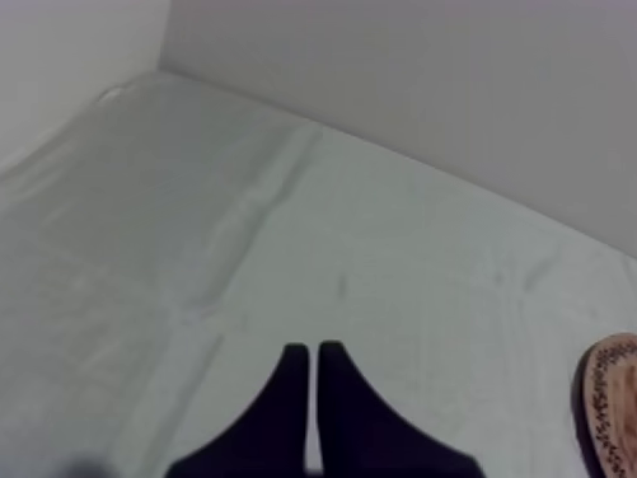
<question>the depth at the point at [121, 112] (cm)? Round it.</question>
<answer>54 centimetres</answer>
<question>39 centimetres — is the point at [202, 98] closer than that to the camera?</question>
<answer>No</answer>
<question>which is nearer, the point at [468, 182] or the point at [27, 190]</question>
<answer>The point at [27, 190]</answer>
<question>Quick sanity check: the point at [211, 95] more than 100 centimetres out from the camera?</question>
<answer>No</answer>
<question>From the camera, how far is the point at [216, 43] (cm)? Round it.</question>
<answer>62 centimetres</answer>
